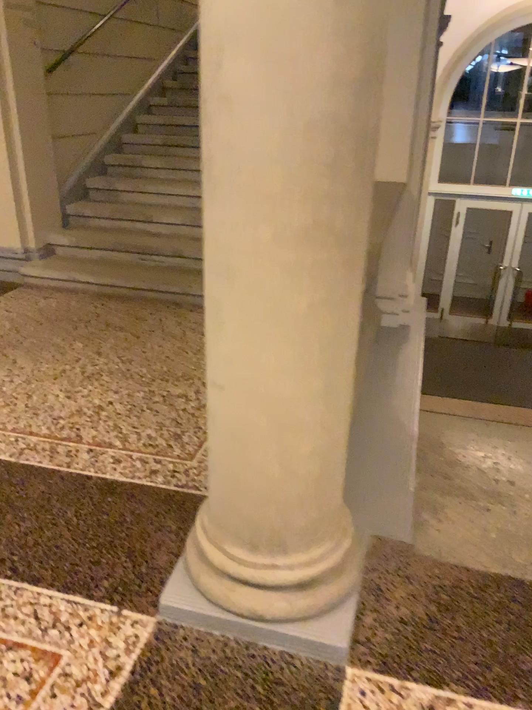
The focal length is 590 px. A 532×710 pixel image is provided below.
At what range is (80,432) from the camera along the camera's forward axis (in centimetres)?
255

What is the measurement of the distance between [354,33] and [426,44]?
2483 mm

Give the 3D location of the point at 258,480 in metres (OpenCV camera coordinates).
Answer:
(-0.02, 0.33, 1.47)

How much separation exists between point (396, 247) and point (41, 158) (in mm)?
2585

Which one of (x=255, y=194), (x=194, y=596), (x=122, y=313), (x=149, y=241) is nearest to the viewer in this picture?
(x=255, y=194)

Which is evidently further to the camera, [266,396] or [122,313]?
[122,313]

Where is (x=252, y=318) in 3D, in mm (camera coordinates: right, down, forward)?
(-28, -63, 1312)

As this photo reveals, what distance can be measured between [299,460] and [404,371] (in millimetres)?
1825

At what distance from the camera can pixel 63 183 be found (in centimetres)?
459

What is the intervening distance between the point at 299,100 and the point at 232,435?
0.77 metres

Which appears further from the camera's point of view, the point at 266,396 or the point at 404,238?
the point at 404,238

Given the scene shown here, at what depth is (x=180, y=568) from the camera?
5.76ft

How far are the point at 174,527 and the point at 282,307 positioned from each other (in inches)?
41.4

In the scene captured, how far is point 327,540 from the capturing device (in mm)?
1572

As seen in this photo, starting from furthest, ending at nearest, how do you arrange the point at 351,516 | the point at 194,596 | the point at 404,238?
the point at 404,238 → the point at 351,516 → the point at 194,596

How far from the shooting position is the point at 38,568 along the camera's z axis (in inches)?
71.5

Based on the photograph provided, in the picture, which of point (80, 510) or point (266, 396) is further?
point (80, 510)

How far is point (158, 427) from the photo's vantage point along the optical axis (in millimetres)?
2586

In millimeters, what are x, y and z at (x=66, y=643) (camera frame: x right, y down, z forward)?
(-530, 790, 1580)

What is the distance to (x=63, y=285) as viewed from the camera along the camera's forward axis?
4.26 m

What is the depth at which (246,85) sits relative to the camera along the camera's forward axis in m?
1.13

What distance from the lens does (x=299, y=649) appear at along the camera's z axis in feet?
5.10

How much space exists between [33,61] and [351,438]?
3393 mm
